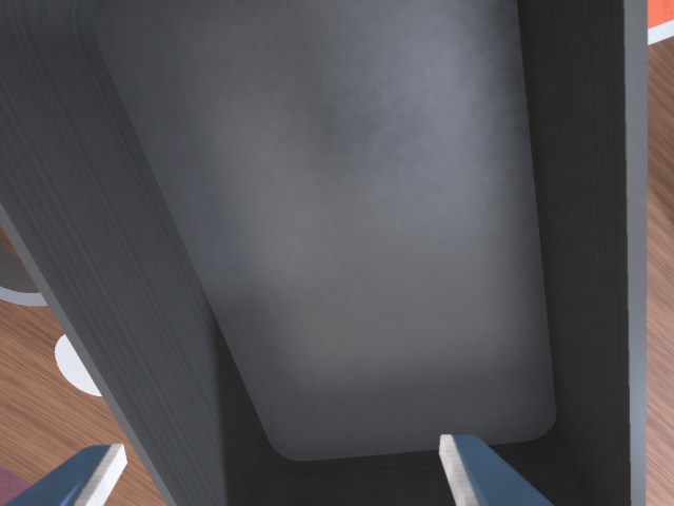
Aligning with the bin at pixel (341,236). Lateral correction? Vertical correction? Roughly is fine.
Right by 2 cm, up by 1 cm
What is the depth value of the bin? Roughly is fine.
22 cm
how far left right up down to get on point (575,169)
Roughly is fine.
Right by 9 cm, up by 5 cm
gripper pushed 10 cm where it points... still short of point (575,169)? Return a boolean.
False
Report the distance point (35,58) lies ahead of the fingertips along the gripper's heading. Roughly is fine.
10 cm
